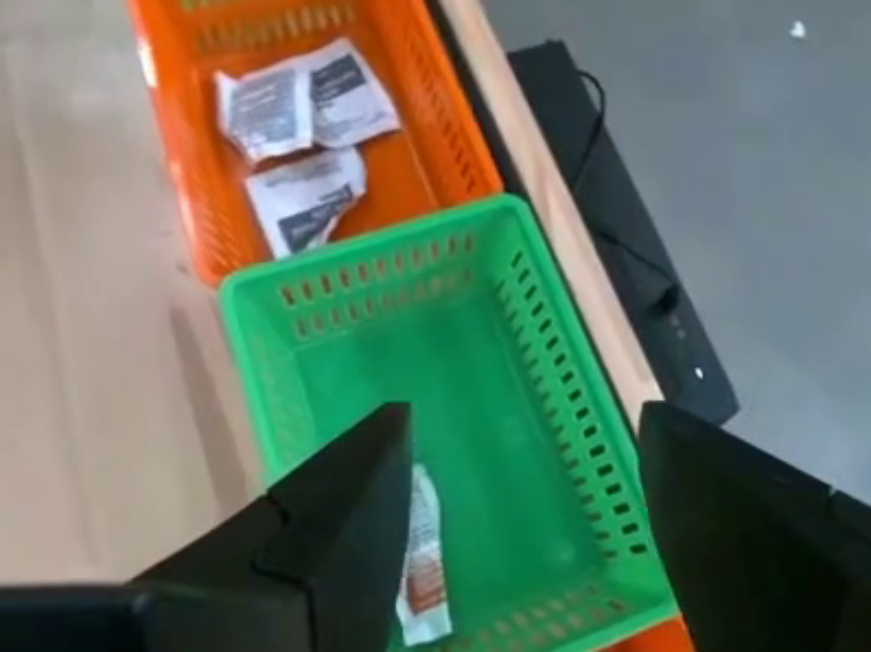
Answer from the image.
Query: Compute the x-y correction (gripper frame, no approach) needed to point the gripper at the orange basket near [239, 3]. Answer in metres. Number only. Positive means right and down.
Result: [-0.114, -0.072]
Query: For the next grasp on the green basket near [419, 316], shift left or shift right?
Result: left
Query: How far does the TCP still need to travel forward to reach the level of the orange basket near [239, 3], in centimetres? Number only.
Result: 24.7
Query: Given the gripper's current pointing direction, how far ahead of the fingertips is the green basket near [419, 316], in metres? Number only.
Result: 0.182
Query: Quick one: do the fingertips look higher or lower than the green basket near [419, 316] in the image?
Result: lower
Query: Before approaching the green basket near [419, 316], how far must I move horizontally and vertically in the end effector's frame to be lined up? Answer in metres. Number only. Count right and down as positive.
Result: [-0.032, 0.053]
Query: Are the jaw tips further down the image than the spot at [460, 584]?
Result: no
